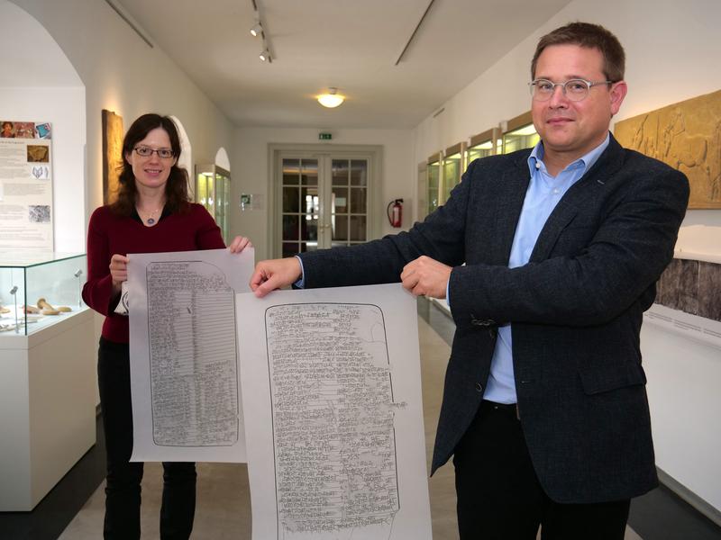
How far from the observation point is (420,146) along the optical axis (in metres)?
11.9

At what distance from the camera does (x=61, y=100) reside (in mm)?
4262

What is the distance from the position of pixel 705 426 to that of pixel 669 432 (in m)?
0.35

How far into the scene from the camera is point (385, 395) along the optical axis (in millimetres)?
1568

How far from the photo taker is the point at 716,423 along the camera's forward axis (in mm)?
3033

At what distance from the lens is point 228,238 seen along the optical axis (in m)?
11.6

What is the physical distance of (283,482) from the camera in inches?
60.5

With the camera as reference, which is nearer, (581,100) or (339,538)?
(581,100)

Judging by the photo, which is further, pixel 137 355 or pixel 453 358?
pixel 137 355

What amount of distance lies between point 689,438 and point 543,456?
242cm

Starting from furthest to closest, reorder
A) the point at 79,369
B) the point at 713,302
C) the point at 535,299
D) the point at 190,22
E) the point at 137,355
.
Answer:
1. the point at 190,22
2. the point at 79,369
3. the point at 713,302
4. the point at 137,355
5. the point at 535,299

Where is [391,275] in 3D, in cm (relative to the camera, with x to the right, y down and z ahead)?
(8, 1, 160)

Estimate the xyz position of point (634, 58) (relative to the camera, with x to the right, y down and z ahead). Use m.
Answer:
(1.65, -1.27, 3.85)

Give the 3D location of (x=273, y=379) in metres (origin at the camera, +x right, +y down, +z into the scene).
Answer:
(-0.21, 0.26, 1.54)

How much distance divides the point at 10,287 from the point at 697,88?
11.0 ft

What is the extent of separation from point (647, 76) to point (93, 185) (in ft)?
11.9

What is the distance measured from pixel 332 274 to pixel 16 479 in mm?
2223

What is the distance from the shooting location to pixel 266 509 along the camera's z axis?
60.3 inches

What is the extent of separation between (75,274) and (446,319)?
613 cm

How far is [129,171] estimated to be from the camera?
225cm

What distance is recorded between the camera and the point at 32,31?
3.65 meters

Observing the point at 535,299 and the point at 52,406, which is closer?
the point at 535,299

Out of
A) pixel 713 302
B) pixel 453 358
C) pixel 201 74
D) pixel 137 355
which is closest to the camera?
pixel 453 358
